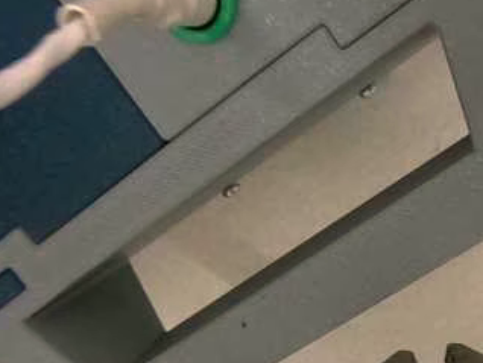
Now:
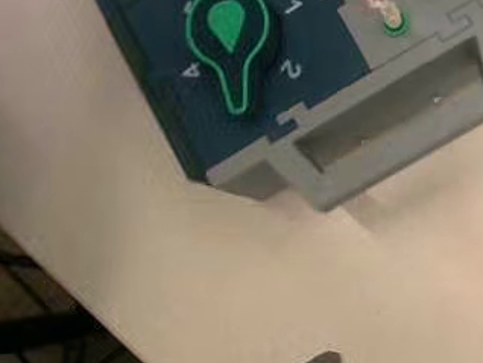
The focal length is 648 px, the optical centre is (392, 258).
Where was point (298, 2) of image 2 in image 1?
out of view
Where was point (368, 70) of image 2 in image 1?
[160, 143]
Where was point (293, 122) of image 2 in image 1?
[13, 276]
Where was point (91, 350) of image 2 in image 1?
hidden
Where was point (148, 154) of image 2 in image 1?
out of view
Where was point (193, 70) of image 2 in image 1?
out of view
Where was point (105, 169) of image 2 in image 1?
out of view
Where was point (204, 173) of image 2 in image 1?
out of view
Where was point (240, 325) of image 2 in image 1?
out of view
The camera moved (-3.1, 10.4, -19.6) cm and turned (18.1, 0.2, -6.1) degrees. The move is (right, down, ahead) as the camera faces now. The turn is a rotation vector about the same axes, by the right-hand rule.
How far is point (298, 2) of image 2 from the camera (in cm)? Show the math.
Match in image 1: out of view, so can't triangulate
Depth by eye: about 31.9 cm
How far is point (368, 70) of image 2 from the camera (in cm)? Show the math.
Match in image 1: (160, 143)
Lens distortion: small
With the camera's turn undone = (160, 143) rotated by (-18.1, -0.2, 6.1) degrees = (163, 325)
Parallax in y = 325 - 70 = 255 px
Pixels from centre = 325 - 258 = 67 px
Depth = (focal length * move down - pixels from centre * move ahead) / parallax = (648 * 10.4 - 67 * (-19.6)) / 255 = (6739.2 - (-1313.2)) / 255 = 8052.4 / 255 = 31.6 cm
